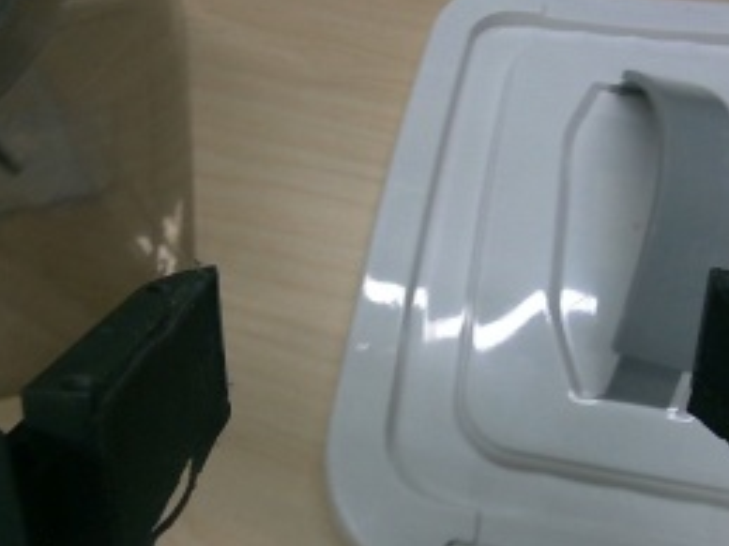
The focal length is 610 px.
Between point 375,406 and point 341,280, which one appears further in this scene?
point 341,280

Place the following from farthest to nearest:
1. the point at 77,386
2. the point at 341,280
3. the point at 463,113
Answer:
the point at 463,113
the point at 341,280
the point at 77,386

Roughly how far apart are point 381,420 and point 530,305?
0.06m

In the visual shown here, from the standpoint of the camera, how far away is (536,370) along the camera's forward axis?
0.622 feet

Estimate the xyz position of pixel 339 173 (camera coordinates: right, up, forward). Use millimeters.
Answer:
(-9, 38, 235)

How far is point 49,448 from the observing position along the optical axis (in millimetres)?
66

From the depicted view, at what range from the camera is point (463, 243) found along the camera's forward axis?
209 mm

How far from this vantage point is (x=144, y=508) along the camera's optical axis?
0.07m

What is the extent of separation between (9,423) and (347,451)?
4.37 inches

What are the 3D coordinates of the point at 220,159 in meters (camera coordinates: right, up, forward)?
(-0.056, 0.045, 0.245)

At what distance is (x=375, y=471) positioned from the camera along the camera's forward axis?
169 mm

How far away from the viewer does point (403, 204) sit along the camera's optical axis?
214 mm

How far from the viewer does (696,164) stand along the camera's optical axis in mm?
163

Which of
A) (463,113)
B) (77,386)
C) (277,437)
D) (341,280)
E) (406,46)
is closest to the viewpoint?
(77,386)

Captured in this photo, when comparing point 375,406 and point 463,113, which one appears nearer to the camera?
point 375,406

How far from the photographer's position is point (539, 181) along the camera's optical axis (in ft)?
0.71

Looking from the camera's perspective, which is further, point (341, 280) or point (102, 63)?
point (102, 63)

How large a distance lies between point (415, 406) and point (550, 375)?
4.3 centimetres

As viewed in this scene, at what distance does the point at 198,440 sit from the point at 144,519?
1.5 centimetres

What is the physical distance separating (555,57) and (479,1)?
4.3cm

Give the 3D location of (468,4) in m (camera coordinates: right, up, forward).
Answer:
(0.045, 0.117, 0.259)

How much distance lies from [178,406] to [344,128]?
18.1cm

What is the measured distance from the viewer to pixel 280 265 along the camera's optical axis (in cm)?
21.8
